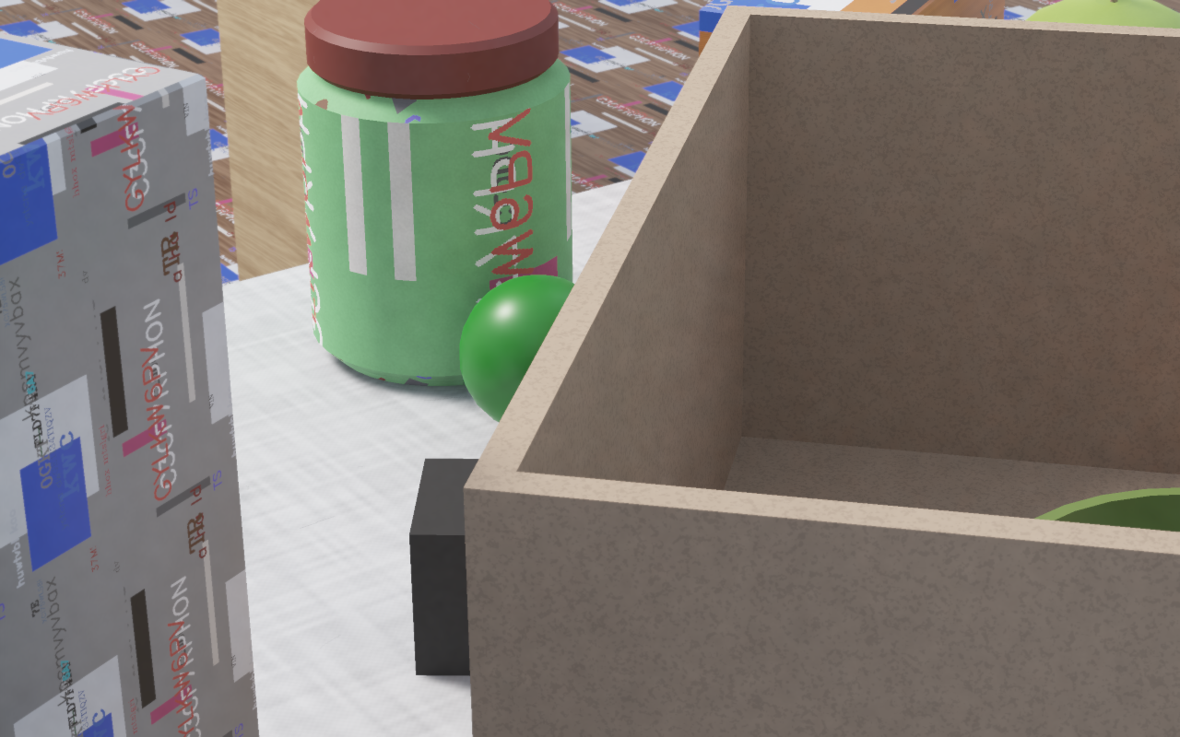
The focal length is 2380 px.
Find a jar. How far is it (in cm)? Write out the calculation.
Position in the image: (429, 171)
Edges: (304, 194), (570, 190)
Size in the image = sqrt((570 - 304)^2 + (194 - 190)^2) = 266 px
Real size ≈ 7.5 cm
Distance from the camera = focal length * real size / size in the image = 2380 * 7.5 / 266 = 67.1 cm
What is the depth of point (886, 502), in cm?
60.4
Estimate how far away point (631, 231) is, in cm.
45.9
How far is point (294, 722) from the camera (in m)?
0.521
